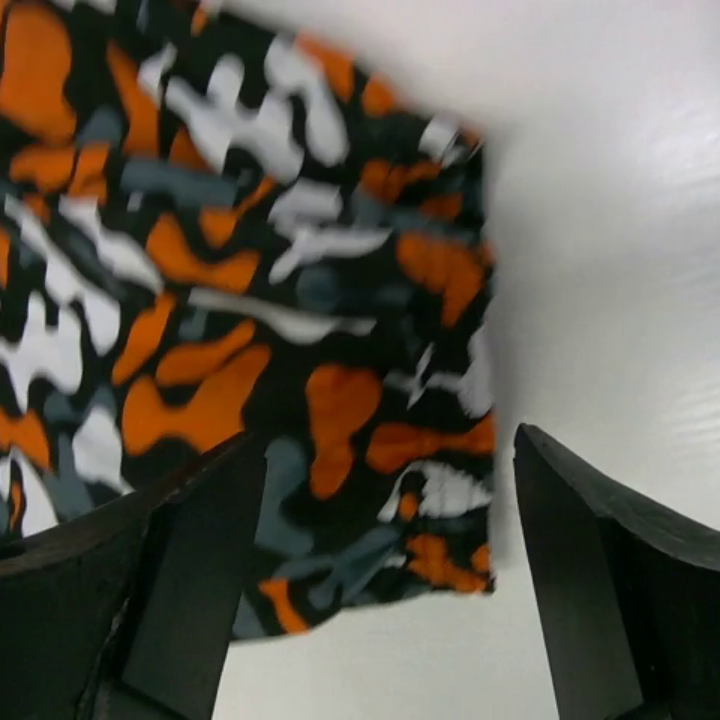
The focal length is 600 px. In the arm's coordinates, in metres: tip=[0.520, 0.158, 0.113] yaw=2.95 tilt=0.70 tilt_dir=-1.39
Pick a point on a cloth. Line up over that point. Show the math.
Cloth: at (201, 233)
Going straight down, the gripper lands at: (439, 387)
Error right in the picture: about -0.073 m
Error up in the picture: about 0.051 m
Picture right, in the arm's axes = (cos(yaw), sin(yaw)) = (cos(2.95), sin(2.95)) = (-0.982, 0.190)
Picture up, in the arm's axes = (-sin(yaw), cos(yaw)) = (-0.190, -0.982)
Move = error right * picture right + error up * picture up = -0.073 * (-0.982, 0.190) + 0.051 * (-0.190, -0.982) = (0.062, -0.064) m
Goal = tip + move = (0.520, 0.158) + (0.062, -0.064) = (0.582, 0.094) m
Distance to move = sqrt(0.062^2 + (-0.064)^2) = 0.089 m
Lined up before moving (within 0.02 m)? 0.089 >= 0.02, so no
